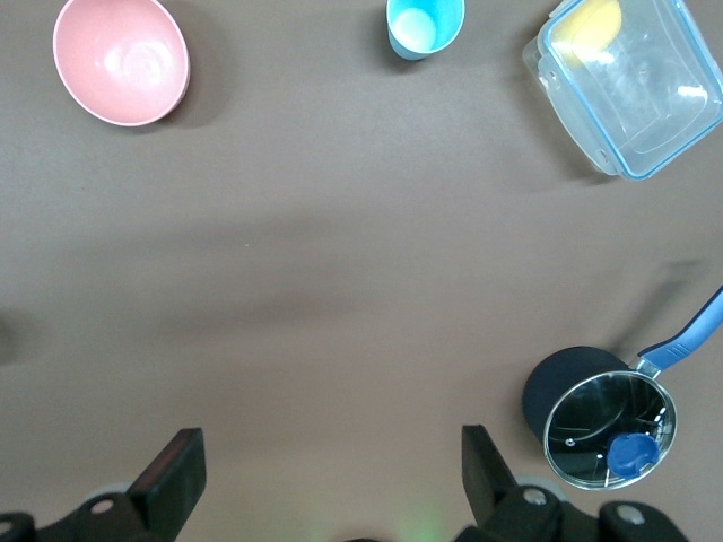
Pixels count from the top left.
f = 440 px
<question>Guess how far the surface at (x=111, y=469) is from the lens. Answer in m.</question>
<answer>0.630m</answer>
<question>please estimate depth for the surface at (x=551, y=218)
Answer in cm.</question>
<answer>56.1cm</answer>
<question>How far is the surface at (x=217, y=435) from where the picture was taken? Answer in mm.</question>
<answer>622mm</answer>
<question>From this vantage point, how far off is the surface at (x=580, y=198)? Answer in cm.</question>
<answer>55.6cm</answer>
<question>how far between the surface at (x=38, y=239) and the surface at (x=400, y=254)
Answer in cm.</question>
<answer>45.6cm</answer>
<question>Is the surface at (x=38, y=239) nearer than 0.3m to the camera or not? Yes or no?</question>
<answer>no</answer>
